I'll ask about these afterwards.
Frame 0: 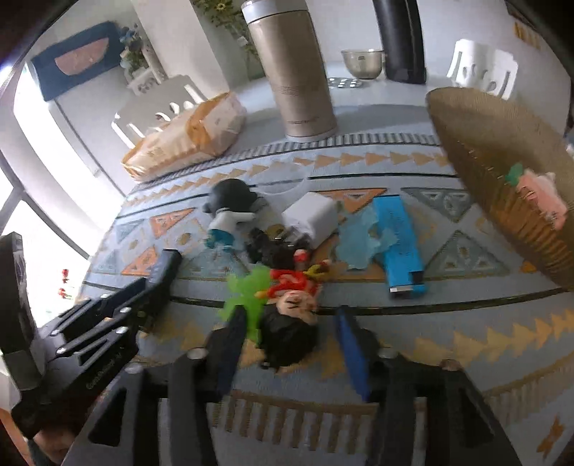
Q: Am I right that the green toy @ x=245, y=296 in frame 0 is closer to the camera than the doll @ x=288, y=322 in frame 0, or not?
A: No
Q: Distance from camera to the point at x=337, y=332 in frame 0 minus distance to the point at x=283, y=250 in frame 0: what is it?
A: -0.023 metres
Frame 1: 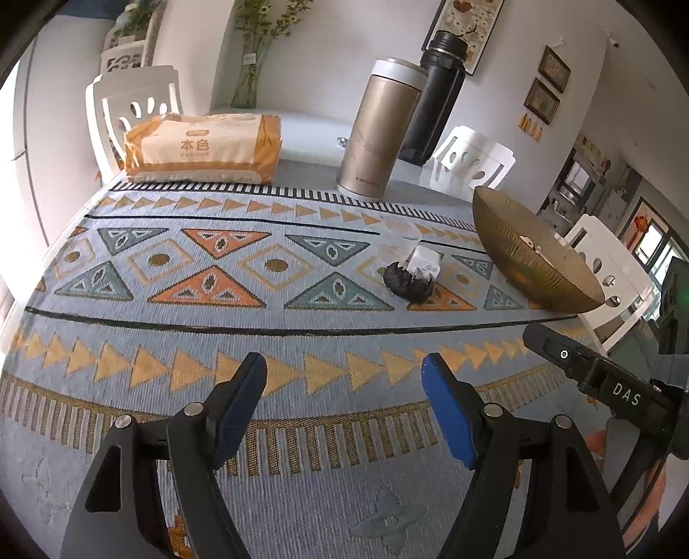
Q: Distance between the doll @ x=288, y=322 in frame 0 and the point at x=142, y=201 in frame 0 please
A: 0.324 metres
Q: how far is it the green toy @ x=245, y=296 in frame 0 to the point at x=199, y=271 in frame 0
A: 0.069 metres
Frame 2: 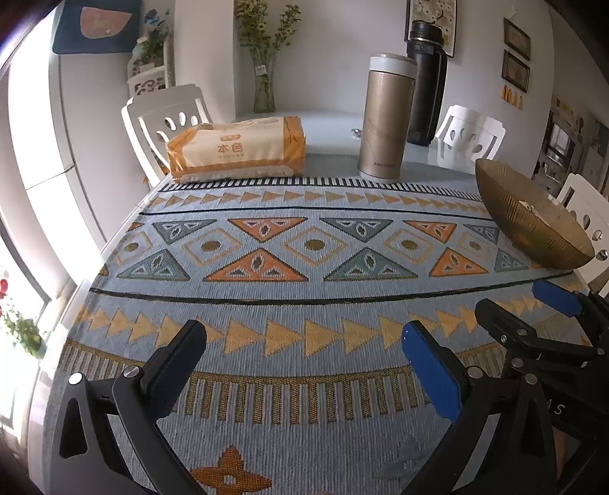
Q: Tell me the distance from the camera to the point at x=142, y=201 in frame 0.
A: 0.294 metres
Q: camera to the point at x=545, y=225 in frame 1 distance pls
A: 0.385 metres
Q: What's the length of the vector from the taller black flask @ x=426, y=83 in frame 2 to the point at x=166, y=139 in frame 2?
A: 0.729 metres
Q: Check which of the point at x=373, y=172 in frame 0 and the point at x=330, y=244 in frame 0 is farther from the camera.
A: The point at x=373, y=172 in frame 0
